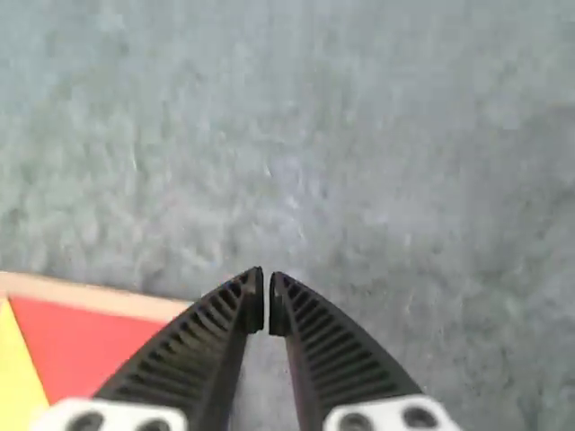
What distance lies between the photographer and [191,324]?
99 mm

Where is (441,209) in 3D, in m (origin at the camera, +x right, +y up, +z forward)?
(0.074, 0.000, 0.190)

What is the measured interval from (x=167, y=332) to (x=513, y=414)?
14.0cm

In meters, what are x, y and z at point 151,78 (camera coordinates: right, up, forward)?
(-0.078, 0.078, 0.243)

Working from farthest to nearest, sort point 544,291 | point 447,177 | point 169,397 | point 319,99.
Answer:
point 319,99 > point 447,177 > point 544,291 > point 169,397

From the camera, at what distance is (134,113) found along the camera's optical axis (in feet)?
0.768

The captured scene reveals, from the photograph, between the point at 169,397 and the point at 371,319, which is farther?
the point at 371,319

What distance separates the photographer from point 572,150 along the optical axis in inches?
7.60

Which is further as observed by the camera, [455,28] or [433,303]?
[455,28]

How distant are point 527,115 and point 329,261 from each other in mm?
123

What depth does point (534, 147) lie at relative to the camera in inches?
7.72

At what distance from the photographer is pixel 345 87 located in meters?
0.222

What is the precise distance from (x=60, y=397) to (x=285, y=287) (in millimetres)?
117

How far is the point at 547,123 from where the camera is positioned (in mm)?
200

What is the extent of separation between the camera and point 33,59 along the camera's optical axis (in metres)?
0.263

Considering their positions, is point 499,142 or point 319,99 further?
point 319,99

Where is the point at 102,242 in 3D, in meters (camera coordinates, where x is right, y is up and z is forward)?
(-0.090, -0.016, 0.205)

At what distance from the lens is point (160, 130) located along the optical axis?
227mm

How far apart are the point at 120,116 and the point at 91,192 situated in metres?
0.049

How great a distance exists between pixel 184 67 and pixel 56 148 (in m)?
0.087

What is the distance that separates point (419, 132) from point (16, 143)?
0.741 feet

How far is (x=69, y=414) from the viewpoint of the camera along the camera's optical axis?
2.84 inches

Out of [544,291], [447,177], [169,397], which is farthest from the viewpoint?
[447,177]
